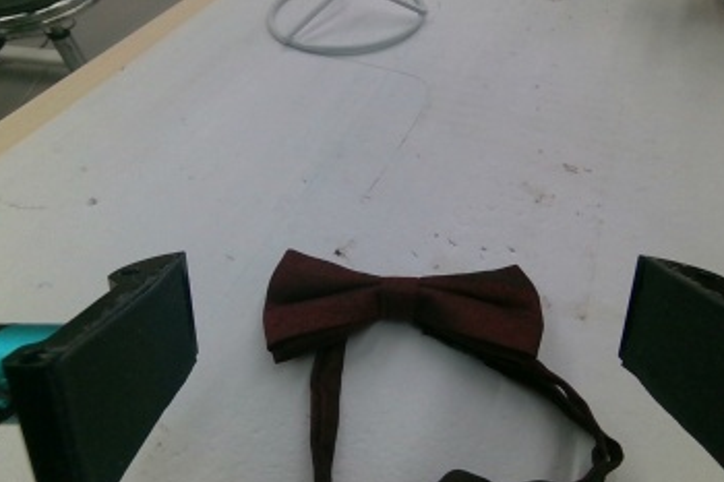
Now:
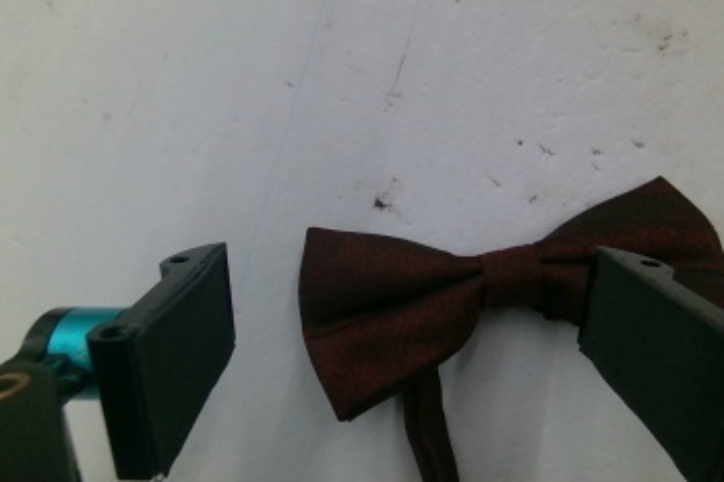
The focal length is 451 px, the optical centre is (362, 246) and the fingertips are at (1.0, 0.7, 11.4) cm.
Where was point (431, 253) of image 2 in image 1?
[355, 272]
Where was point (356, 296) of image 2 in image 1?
[302, 287]
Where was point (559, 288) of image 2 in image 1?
[427, 300]
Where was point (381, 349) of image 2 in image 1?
[307, 315]
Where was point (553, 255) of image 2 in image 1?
[428, 283]
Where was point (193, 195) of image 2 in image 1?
[226, 227]
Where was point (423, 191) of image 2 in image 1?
[367, 250]
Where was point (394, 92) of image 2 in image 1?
[366, 195]
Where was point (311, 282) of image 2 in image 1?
[278, 276]
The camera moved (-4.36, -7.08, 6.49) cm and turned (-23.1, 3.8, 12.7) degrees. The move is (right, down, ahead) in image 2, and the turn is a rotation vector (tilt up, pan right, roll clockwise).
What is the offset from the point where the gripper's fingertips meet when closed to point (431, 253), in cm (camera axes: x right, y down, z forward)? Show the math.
In image 1: (355, 272)
Lens distortion: small
With the camera's turn undone = (355, 272) rotated by (23.1, -3.8, -12.7) degrees = (309, 89)
Shift in y = 89 − 253 = -164 px
Pixels from centre = 89 − 246 = -157 px
Depth = (focal length × move down − pixels from centre × move ahead) / shift = (451 × (-7.08) − (-157) × 6.49) / (-164) = (-3193.08 − (-1018.93)) / (-164) = -2174.15 / (-164) = 13.3 cm
Right of the camera = (x − centre x) × depth / focal length = (431 − 362) × 13.3 / 451 = 2.0 cm
Down from the camera = (y − centre y) × depth / focal length = (253 − 246) × 13.3 / 451 = 0.2 cm
Offset = (right, down, depth) − fingertips = (2.0, 0.2, 13.3) − (1.0, 0.7, 11.4) = (1.0, -0.5, 1.9) cm
Between the fingers? no
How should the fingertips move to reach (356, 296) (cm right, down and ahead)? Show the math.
In image 1: (302, 287)
Lens distortion: small
With the camera's turn undone = (302, 287) rotated by (23.1, -3.8, -12.7) degrees = (258, 118)
Shift in y = 118 − 296 = -178 px
Pixels from centre = 118 − 246 = -128 px
Depth = (focal length × move down − pixels from centre × move ahead) / shift = (451 × (-7.08) − (-128) × 6.49) / (-178) = (-3193.08 − (-830.72)) / (-178) = -2362.36 / (-178) = 13.3 cm
Right of the camera = (x − centre x) × depth / focal length = (356 − 362) × 13.3 / 451 = -0.2 cm
Down from the camera = (y − centre y) × depth / focal length = (296 − 246) × 13.3 / 451 = 1.5 cm
Offset = (right, down, depth) − fingertips = (-0.2, 1.5, 13.3) − (1.0, 0.7, 11.4) = (-1.2, 0.8, 1.9) cm
Between the fingers? no
